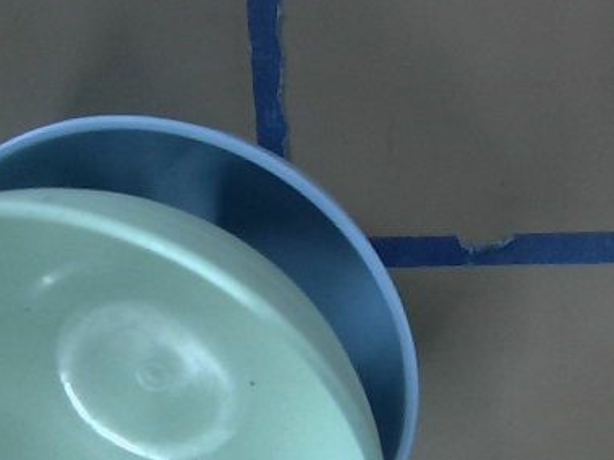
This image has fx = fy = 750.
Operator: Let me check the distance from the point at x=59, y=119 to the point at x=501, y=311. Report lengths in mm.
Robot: About 148 mm.
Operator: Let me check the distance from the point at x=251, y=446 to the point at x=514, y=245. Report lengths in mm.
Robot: About 97 mm.
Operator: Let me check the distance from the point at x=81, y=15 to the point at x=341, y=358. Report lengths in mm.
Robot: About 130 mm.
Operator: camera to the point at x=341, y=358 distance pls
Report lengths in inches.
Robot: Approximately 6 in.
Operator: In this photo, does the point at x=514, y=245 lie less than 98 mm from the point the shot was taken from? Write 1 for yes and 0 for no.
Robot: 0
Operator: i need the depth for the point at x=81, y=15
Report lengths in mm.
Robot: The camera is 223 mm from the point at x=81, y=15.
